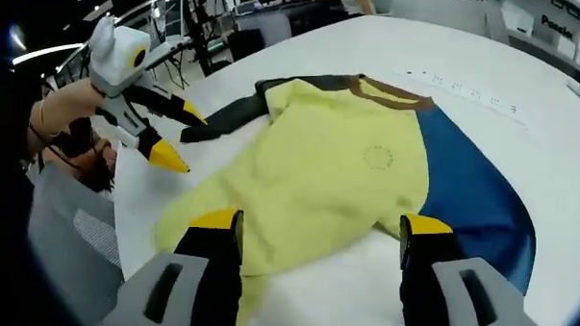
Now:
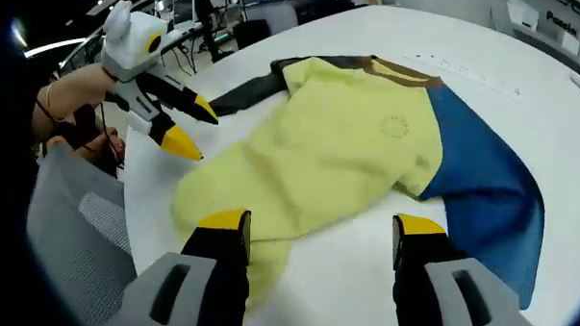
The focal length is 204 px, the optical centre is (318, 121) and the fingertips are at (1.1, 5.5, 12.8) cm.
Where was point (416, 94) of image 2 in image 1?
[405, 118]
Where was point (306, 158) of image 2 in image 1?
[284, 191]
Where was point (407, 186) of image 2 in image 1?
[387, 226]
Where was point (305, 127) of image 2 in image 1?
[285, 157]
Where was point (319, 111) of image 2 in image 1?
[300, 140]
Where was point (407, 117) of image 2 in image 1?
[392, 146]
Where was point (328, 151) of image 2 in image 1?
[307, 184]
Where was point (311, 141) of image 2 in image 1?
[290, 173]
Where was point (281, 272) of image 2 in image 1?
[259, 305]
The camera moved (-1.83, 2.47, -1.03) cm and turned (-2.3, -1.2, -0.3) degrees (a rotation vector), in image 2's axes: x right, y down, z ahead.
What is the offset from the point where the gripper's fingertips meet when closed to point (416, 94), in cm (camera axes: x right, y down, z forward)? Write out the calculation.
Same point in image 1: (405, 118)
Lens distortion: too large to triangulate
Estimated depth ≈ 26.6 cm
Right of the camera ≈ 14.2 cm
Down from the camera ≈ -3.9 cm
From the fingertips = (right, down, depth) − fingertips = (14.2, -3.9, 26.6) − (1.1, 5.5, 12.8) = (13.1, -9.4, 13.8) cm
Between the fingers? no
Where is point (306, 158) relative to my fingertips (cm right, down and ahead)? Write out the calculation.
Same point in image 1: (284, 191)
Lens distortion: too large to triangulate
Estimated depth ≈ 18.0 cm
Right of the camera = (x − centre x) × depth ÷ focal length = (306 − 318) × 18.0 ÷ 204 = -1.1 cm
Down from the camera = (y − centre y) × depth ÷ focal length = (158 − 121) × 18.0 ÷ 204 = 3.3 cm
From the fingertips = (right, down, depth) − fingertips = (-1.1, 3.3, 18.0) − (1.1, 5.5, 12.8) = (-2.2, -2.2, 5.2) cm
Between the fingers? no
